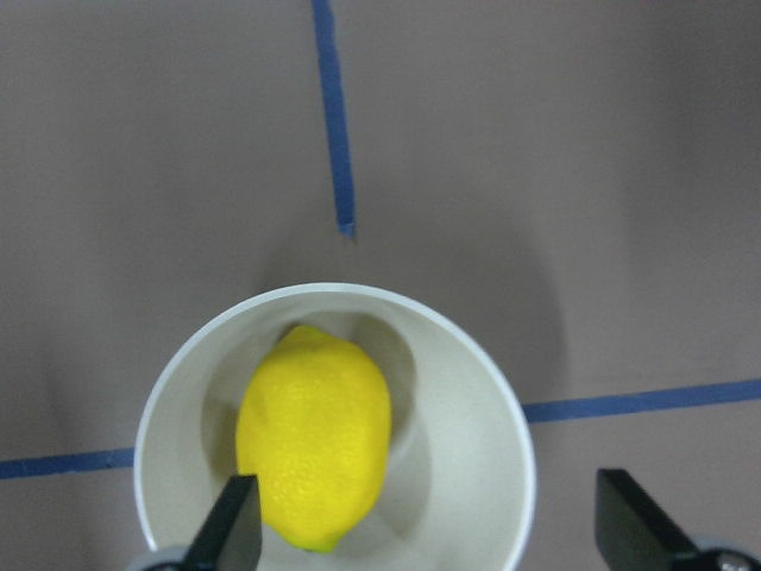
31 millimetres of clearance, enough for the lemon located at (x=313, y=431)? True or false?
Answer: false
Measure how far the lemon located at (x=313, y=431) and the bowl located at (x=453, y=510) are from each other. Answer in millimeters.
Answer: approx. 79 millimetres
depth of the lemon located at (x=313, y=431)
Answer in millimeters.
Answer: approx. 219 millimetres
